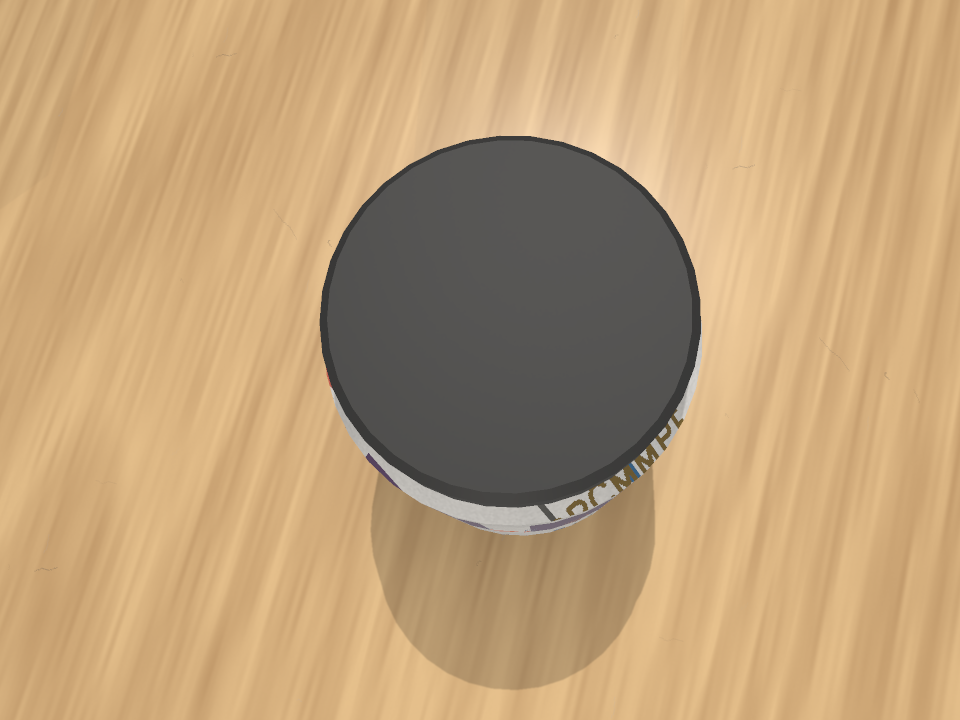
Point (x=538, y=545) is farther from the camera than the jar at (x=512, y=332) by 105 millimeters.
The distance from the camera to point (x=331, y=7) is 329 millimeters.
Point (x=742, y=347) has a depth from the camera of 293 millimeters.
